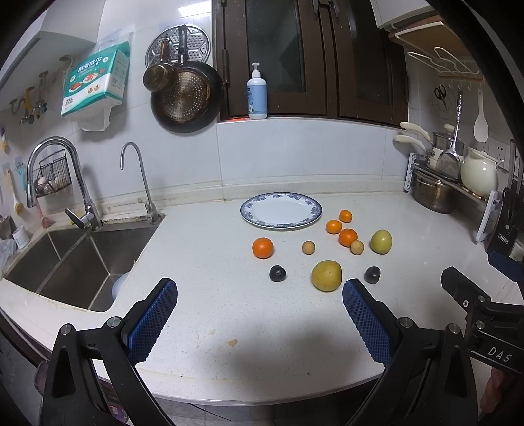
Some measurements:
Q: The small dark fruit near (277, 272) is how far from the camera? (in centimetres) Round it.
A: 32
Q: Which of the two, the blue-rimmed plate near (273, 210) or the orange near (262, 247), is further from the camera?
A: blue-rimmed plate
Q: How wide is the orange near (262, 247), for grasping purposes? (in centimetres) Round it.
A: 4
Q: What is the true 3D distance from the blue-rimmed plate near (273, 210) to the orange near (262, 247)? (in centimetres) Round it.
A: 20
